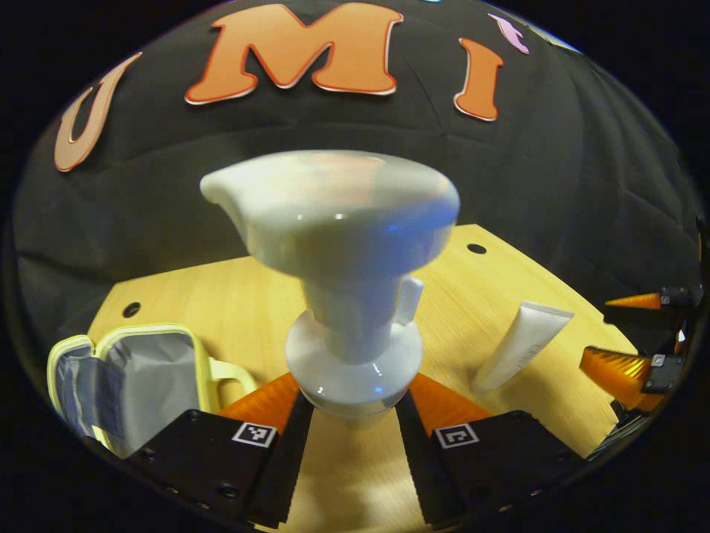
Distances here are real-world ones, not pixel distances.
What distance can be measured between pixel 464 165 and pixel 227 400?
0.771 metres

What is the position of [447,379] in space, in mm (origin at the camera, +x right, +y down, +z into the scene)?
(126, 175, 273)

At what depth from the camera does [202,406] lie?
0.565 ft

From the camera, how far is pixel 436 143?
48.0cm

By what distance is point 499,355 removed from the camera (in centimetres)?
20.6

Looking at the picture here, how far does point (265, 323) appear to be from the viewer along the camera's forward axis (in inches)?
14.92

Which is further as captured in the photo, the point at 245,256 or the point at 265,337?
the point at 245,256

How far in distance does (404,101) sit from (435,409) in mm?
566

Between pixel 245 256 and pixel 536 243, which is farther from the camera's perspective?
pixel 536 243

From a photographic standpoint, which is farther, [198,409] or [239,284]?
[239,284]

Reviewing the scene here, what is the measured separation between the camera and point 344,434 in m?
0.211

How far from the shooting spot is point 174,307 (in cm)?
39.4

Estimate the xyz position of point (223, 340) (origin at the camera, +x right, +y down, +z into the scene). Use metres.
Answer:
(-0.222, 0.140, 0.338)

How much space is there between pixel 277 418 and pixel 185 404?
28.4cm

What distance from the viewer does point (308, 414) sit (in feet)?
0.304

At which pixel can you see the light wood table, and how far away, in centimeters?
(238, 296), 43.9 centimeters

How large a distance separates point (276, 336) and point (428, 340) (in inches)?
9.55

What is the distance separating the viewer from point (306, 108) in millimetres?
347
